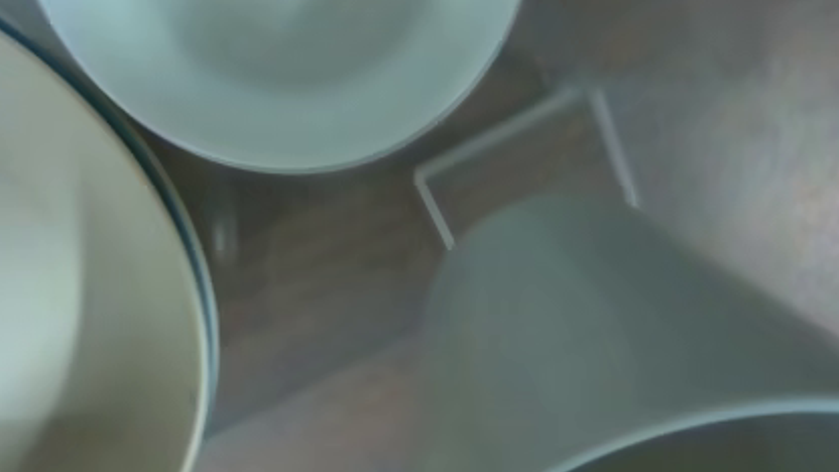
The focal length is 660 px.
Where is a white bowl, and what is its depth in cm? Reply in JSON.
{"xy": [287, 41], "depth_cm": 20.0}
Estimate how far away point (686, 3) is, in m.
0.24
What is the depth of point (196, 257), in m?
0.18
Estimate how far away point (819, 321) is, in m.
0.30
